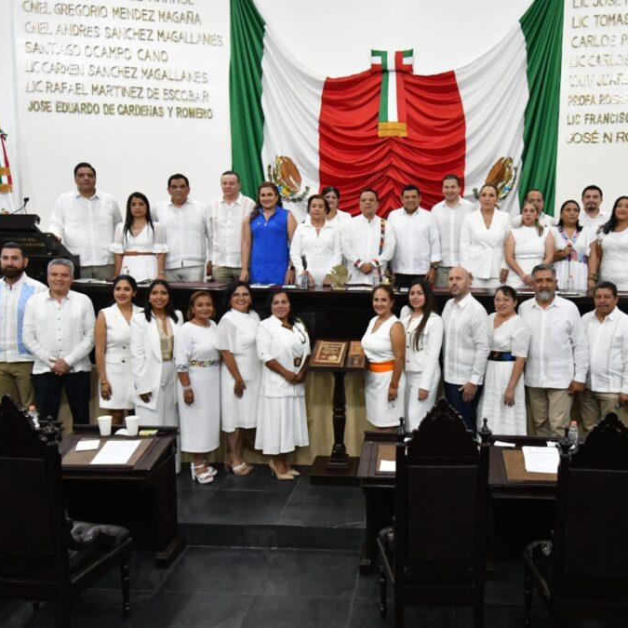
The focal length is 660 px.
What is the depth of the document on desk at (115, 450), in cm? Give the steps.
Endpoints: (91, 462), (140, 440)
True size ≈ 31.5 cm
Size in pixels = √((140 - 91)² + (462 - 440)²) = 54 px
Depth = focal length · true size / size in pixels = 660 · 31.5 / 54 = 385.0 cm
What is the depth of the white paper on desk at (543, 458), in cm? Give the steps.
Endpoints: (523, 460), (559, 460)
True size ≈ 20.2 cm
Size in pixels = 559 - 523 = 36 px
Depth = focal length · true size / size in pixels = 660 · 20.2 / 36 = 370.3 cm
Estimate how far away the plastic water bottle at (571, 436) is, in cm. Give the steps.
Endpoints: (572, 420), (569, 451)
True size ≈ 16.7 cm
Size in pixels = √((572 - 569)² + (451 - 420)²) = 31 px
Depth = focal length · true size / size in pixels = 660 · 16.7 / 31 = 355.5 cm
